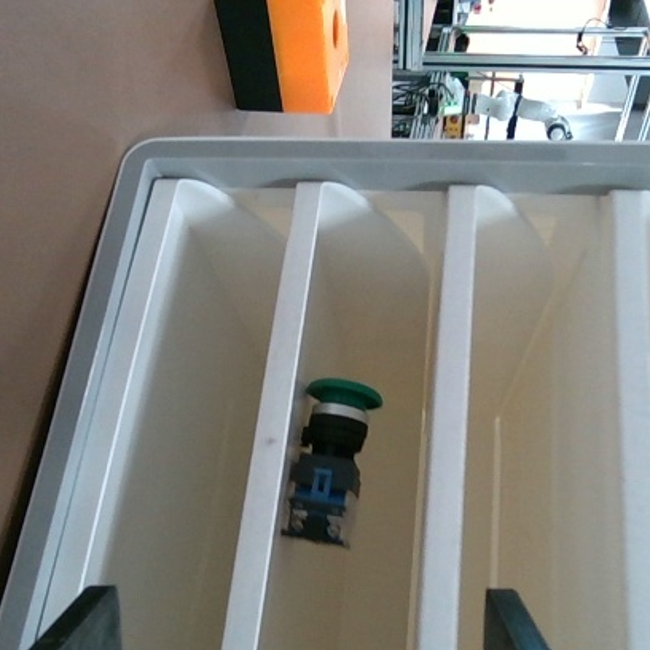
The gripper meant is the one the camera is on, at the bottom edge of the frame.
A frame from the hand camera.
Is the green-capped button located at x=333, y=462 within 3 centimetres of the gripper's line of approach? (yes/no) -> yes
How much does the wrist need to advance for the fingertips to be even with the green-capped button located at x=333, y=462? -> 13.0 centimetres
